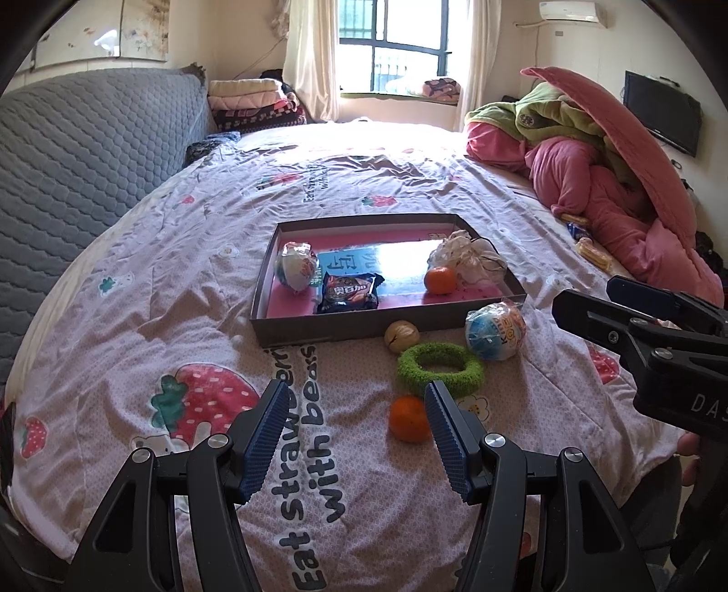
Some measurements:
how about the surface at (x=188, y=201), is it farther than 100 centimeters from the camera
Write 1 for yes and 0 for no.

0

From this vantage point, how far off is the surface at (x=413, y=322), in cm?

28.0 centimeters

From the viewpoint of this shot, is the surface at (x=372, y=290) under 50 centimeters away? Write 1 for yes and 0 for no.

1

